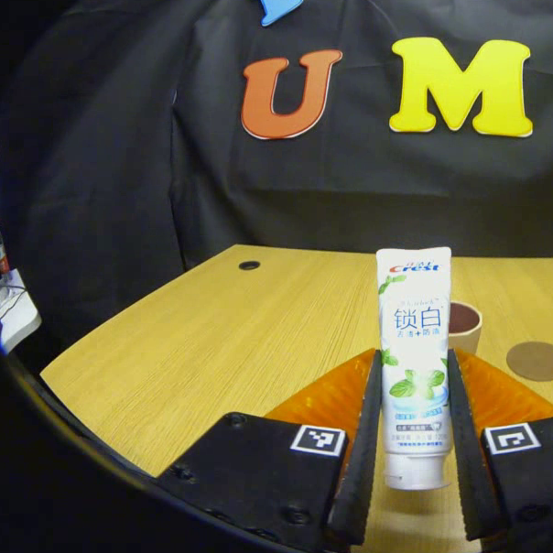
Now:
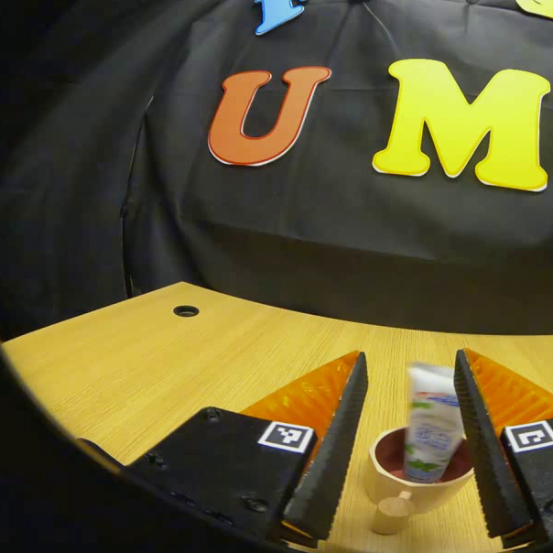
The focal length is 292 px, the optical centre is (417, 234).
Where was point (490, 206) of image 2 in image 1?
[487, 151]
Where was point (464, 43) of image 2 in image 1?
[453, 20]
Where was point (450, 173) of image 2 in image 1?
[453, 127]
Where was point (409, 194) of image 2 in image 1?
[421, 146]
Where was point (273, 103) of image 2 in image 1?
[295, 84]
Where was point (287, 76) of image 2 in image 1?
[303, 60]
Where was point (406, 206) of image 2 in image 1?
[420, 156]
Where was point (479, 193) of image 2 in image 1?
[477, 141]
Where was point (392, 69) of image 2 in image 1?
[395, 47]
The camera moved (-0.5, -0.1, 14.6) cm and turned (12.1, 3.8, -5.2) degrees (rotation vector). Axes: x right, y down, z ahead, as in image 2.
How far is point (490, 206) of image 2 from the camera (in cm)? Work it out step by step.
Match in image 1: (487, 151)
Lens distortion: too large to triangulate
Depth by eye ≈ 55.4 cm
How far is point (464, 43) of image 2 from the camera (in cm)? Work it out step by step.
Match in image 1: (453, 20)
Lens distortion: too large to triangulate
Depth by eye ≈ 53.0 cm
